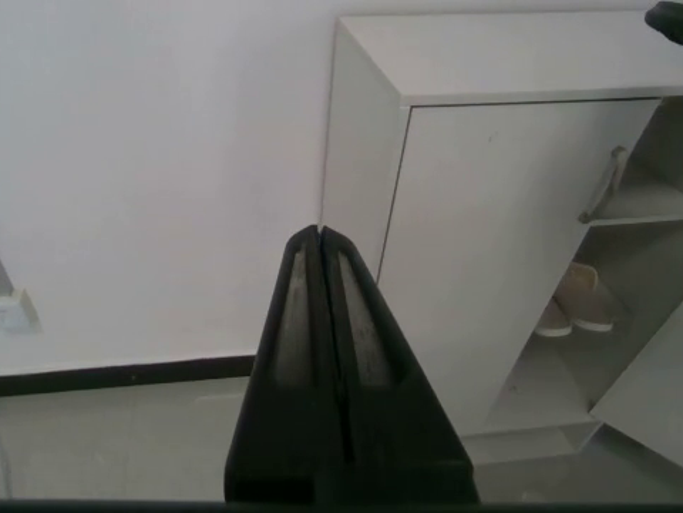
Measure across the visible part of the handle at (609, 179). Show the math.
Real size: about 9.5 cm
Opposite edges: (588, 222), (625, 148)
Size in the image = sqrt((625 - 588)^2 + (222 - 148)^2) = 83 px
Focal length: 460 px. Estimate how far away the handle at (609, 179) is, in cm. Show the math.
Distance = focal length * real size / size in the image = 460 * 9.5 / 83 = 52.7 cm
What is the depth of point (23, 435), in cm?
104.6
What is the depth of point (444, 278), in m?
0.612
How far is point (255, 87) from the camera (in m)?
0.702
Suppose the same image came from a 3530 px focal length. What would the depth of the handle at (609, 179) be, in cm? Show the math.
Distance = focal length * real size / size in the image = 3530 * 9.5 / 83 = 404.0 cm
